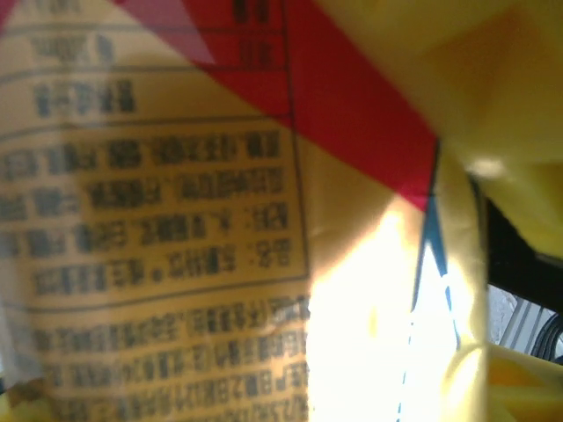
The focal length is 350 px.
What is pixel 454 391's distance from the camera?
0.055 metres

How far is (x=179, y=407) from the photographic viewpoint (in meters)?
0.046

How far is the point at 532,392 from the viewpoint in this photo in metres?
0.058

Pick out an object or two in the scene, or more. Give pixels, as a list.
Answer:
- printed label (177, 229)

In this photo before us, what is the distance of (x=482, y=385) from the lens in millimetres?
56

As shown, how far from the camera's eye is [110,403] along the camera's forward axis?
0.045 m

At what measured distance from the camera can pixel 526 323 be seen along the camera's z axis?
608 millimetres

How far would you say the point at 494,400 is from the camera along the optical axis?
0.190 ft
